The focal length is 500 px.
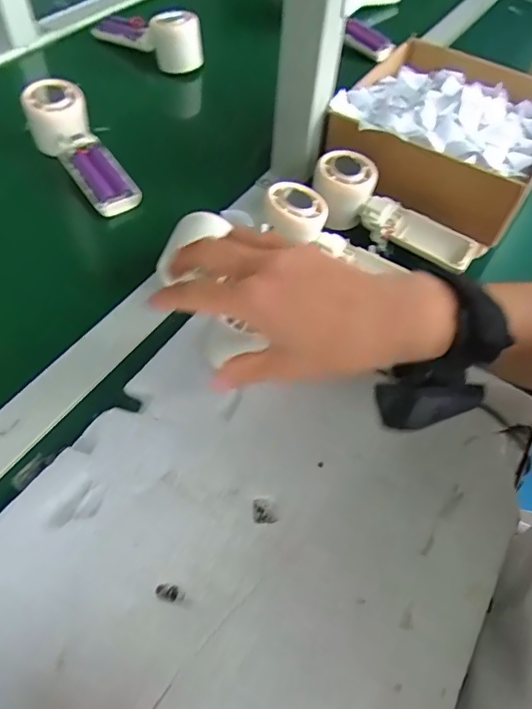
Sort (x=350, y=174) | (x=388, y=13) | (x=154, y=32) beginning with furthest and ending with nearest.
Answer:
(x=388, y=13)
(x=154, y=32)
(x=350, y=174)

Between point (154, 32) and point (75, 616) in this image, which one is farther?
point (154, 32)

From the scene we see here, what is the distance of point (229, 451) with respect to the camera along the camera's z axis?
34.3 centimetres

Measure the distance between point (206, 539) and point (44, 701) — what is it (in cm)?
11.5

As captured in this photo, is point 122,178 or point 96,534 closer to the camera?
point 96,534

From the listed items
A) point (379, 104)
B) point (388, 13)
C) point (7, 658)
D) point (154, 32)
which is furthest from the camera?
point (388, 13)

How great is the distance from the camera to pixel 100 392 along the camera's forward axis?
0.37 m

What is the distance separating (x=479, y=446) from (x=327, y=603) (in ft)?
0.52

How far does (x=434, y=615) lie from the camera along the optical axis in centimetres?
29.5

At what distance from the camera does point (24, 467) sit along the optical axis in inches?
13.37

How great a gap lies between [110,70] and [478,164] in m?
0.53

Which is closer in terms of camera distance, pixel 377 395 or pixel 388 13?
pixel 377 395

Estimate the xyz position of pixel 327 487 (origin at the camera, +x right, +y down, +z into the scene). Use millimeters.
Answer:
(42, 90, 336)

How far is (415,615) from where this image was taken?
0.969 ft

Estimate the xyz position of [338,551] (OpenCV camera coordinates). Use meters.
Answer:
(0.046, 0.126, 0.317)

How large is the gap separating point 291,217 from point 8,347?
42.1cm

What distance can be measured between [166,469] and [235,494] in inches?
1.95

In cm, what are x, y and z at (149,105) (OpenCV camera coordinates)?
(-17.0, -36.3, 72.4)

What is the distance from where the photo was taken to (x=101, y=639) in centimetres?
28.0

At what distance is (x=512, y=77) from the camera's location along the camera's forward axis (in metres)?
0.55

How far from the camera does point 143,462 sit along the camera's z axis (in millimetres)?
335

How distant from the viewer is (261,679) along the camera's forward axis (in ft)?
0.92

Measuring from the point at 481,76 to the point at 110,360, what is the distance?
51.3 cm
